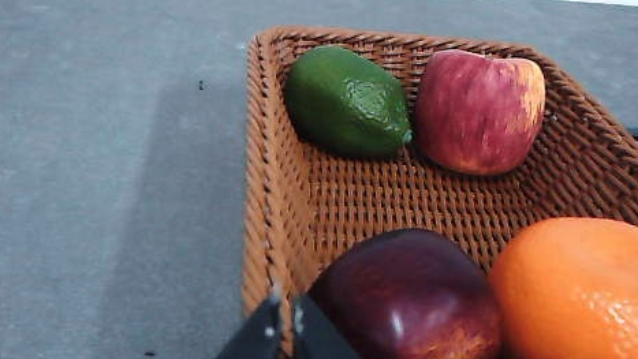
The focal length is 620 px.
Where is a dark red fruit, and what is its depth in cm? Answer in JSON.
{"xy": [411, 310], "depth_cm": 19.9}
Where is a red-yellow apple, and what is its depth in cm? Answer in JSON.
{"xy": [480, 109], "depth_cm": 33.2}
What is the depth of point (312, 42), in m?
0.403
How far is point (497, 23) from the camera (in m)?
0.654
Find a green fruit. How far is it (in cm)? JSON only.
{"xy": [346, 103], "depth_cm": 35.0}
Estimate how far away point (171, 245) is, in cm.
31.4
